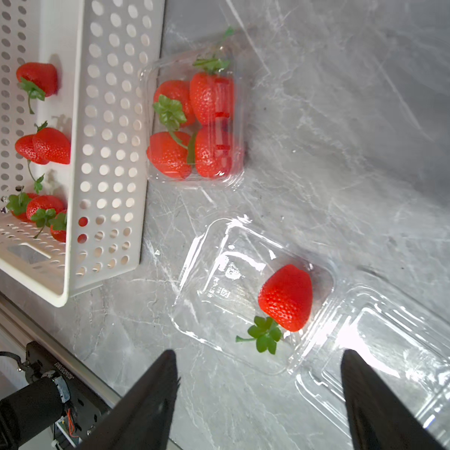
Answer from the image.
tool-frame planar TCP move to the container at [210, 163]	left by 4.0 cm, then up by 3.7 cm
gripper line-up move for the white basket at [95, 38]	left by 13.3 cm, then up by 11.9 cm
the red strawberry at [285, 294] left or right of hand	right
